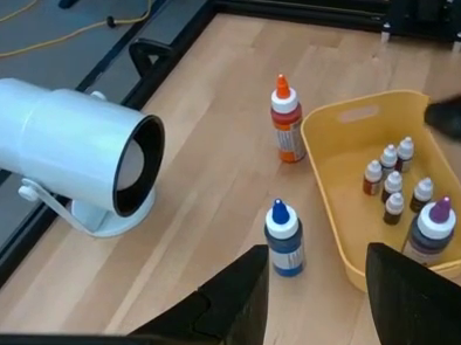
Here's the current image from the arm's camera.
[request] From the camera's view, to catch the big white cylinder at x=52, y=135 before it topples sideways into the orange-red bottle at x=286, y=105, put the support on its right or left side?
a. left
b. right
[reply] b.
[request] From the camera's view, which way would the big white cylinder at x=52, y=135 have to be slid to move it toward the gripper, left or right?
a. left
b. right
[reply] b.
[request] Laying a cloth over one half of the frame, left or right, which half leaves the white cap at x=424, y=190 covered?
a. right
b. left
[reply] a.
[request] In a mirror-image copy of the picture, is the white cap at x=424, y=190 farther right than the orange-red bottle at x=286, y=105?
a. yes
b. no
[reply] b.
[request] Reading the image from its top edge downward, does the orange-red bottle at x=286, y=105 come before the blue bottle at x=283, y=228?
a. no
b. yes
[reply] b.
